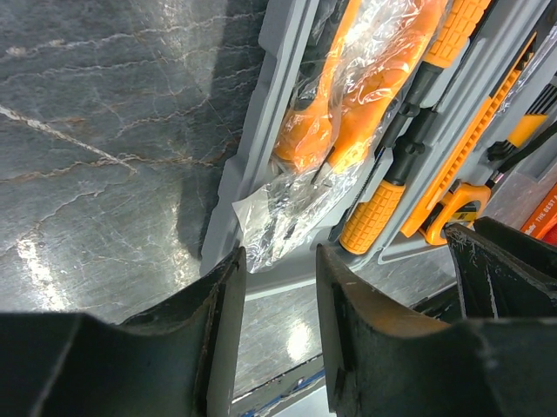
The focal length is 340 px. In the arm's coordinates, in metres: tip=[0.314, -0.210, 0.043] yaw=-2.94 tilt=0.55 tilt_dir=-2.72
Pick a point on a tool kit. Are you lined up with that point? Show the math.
Tool kit: pixel (354, 78)
Where the gripper would land: (266, 237)
Gap right in the picture ≈ 0.041 m
Gap up in the picture ≈ 0.065 m
Picture right, in the arm's axes = (cos(yaw), sin(yaw)) = (cos(-2.94), sin(-2.94)) = (-0.980, -0.200)
Picture up, in the arm's axes = (-sin(yaw), cos(yaw)) = (0.200, -0.980)
Move = gap right × picture right + gap up × picture up = 0.041 × (-0.980, -0.200) + 0.065 × (0.200, -0.980) = (-0.027, -0.072) m
New position = tip + move = (0.314, -0.210) + (-0.027, -0.072) = (0.287, -0.282) m
Distance to move = √((-0.027)² + (-0.072)²) = 0.077 m
Lined up (within 0.02 m)? 0.077 ≥ 0.02, so no
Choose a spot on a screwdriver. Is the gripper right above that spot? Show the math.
Screwdriver: pixel (370, 216)
Where the gripper would land: (266, 237)
Gap right in the picture ≈ 0.069 m
Gap up in the picture ≈ -0.022 m (as if seen from straight overhead; perspective puts the point's pixel above the landing spot)
Picture right, in the arm's axes = (cos(yaw), sin(yaw)) = (cos(-2.94), sin(-2.94)) = (-0.980, -0.200)
Picture up, in the arm's axes = (-sin(yaw), cos(yaw)) = (0.200, -0.980)
Move = gap right × picture right + gap up × picture up = 0.069 × (-0.980, -0.200) + (-0.022) × (0.200, -0.980) = (-0.072, 0.008) m
New position = tip + move = (0.314, -0.210) + (-0.072, 0.008) = (0.242, -0.202) m
Distance to move = √((-0.072)² + 0.008²) = 0.072 m
Lined up (within 0.02 m)? 0.072 ≥ 0.02, so no
